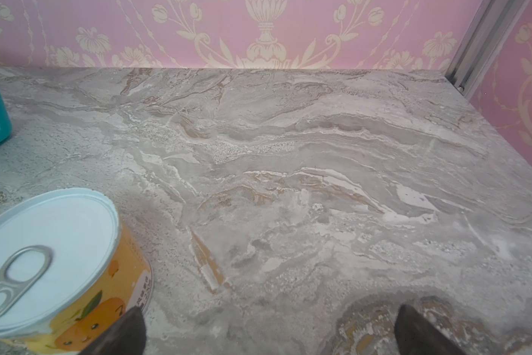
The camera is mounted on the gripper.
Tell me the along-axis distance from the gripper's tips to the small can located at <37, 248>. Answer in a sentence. The small can located at <37, 248> lies ahead of the gripper tips, along the gripper axis, by 0.040 meters.
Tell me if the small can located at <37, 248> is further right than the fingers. no
